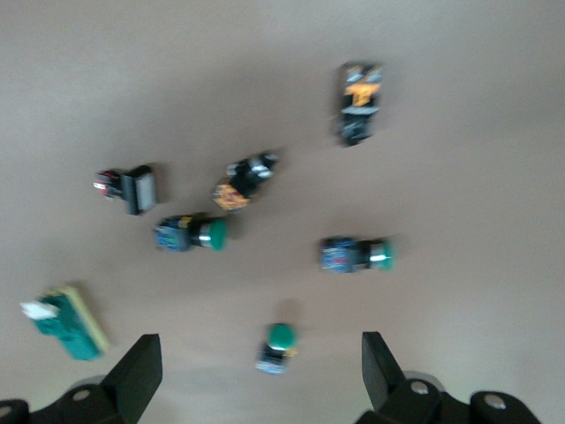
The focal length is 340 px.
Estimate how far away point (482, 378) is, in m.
0.508
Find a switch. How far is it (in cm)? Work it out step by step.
Location: (65, 321)
Endpoints: (45, 293), (86, 360)
Apparent span = sqrt((86 - 45)**2 + (360 - 293)**2) = 79 px
Physical span ~ 12.0 cm
Depth = focal length * physical span / apparent span = 340 * 12.0 / 79 = 51.6 cm
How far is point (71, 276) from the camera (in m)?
0.483
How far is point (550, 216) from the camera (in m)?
0.381
